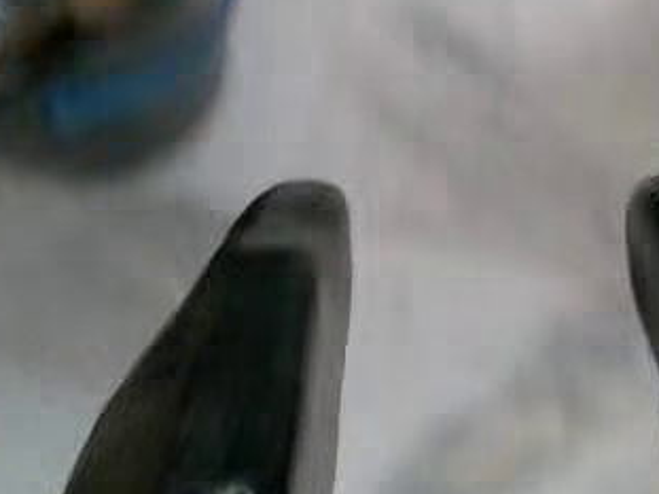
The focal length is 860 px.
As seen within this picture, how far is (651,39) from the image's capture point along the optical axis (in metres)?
0.762

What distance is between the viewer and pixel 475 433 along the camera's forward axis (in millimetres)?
709

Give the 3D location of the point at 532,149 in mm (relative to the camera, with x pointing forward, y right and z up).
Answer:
(737, 177, 85)

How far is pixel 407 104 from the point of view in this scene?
0.742 m

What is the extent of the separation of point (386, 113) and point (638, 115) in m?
0.227

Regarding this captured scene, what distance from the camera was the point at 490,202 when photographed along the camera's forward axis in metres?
0.730

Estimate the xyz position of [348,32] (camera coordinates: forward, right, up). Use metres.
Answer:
(0.752, 0.016, 0.191)

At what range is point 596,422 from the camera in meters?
0.708

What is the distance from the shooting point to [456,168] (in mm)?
735

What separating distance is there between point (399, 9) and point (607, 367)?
357mm

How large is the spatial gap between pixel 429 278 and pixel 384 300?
4.1cm

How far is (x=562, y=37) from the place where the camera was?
0.755 meters

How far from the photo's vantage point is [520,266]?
723mm

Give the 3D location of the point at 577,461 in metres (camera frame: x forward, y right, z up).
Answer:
(0.706, 0.201, -0.172)

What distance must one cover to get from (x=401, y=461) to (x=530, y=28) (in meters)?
0.390

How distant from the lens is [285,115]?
0.746 m
